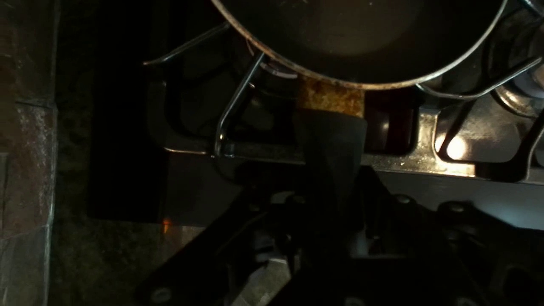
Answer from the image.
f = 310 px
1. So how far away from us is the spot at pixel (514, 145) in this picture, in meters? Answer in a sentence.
Seen from the camera, the spot at pixel (514, 145) lies at a depth of 0.288 meters.
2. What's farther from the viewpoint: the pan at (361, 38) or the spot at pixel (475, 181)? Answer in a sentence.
Given the pan at (361, 38) and the spot at pixel (475, 181), the farther one from the lens is the spot at pixel (475, 181).
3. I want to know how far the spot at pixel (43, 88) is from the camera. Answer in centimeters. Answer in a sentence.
The camera sees the spot at pixel (43, 88) at a depth of 25.8 centimeters.
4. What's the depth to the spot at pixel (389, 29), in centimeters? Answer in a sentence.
Measured from the camera, the spot at pixel (389, 29) is 18.7 centimeters away.
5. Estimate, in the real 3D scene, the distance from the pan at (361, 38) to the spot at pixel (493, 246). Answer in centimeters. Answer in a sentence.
Between the pan at (361, 38) and the spot at pixel (493, 246), the distance is 13.2 centimeters.
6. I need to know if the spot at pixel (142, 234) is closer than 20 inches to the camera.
Yes.
